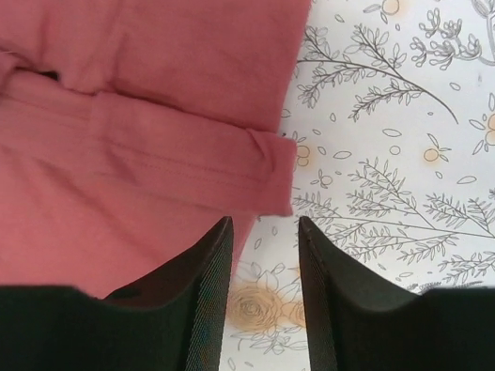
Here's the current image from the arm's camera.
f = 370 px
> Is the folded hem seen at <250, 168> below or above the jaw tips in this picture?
Above
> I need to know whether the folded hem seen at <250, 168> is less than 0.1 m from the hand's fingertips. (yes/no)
Yes
